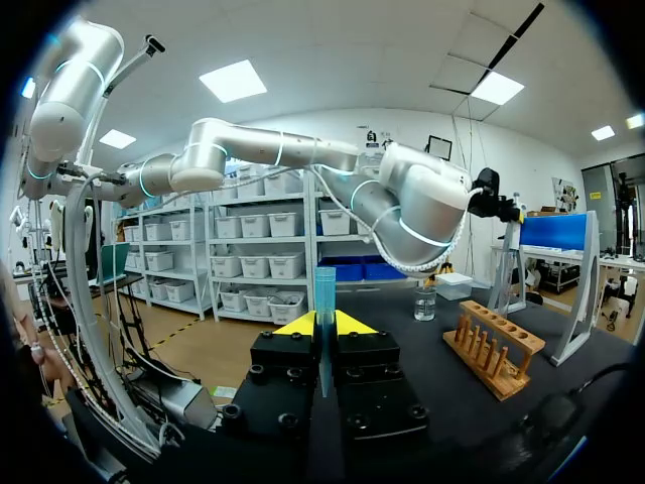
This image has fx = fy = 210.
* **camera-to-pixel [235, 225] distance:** 213 centimetres
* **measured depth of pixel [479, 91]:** 160 centimetres
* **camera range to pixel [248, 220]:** 210 centimetres
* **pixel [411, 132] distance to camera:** 240 centimetres
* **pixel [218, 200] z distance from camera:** 210 centimetres
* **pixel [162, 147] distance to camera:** 275 centimetres
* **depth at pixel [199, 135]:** 41 centimetres
